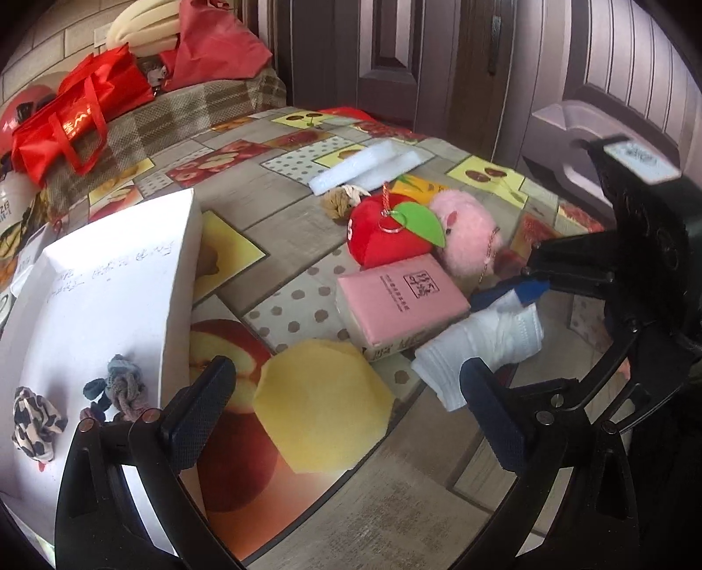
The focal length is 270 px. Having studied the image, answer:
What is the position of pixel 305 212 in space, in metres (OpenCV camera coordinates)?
(-0.041, -0.073, 0.257)

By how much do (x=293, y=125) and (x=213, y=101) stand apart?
0.937 ft

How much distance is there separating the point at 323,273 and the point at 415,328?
0.088 m

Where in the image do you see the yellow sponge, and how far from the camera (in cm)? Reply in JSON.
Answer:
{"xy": [320, 408], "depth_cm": 11.0}

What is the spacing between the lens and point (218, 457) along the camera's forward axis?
0.110 metres

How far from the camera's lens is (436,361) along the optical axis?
0.419 feet

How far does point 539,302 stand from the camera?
0.186 m

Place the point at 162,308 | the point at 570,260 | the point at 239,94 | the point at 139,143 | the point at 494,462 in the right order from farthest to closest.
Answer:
the point at 239,94 > the point at 139,143 > the point at 162,308 > the point at 570,260 > the point at 494,462

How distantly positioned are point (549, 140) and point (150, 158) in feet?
2.911

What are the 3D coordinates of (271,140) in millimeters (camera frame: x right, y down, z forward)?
(-131, -253, 405)

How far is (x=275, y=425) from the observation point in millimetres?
105

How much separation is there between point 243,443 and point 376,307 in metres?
0.105

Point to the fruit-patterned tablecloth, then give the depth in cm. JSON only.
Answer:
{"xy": [272, 307], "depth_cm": 18.0}

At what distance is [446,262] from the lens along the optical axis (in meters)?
0.184

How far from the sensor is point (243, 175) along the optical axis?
12.44 inches

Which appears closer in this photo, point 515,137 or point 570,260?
point 570,260

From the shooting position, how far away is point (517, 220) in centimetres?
26.3

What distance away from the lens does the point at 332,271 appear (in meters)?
0.204

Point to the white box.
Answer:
(110,298)

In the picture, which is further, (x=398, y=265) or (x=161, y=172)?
(x=161, y=172)

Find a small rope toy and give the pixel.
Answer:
[340, 202]
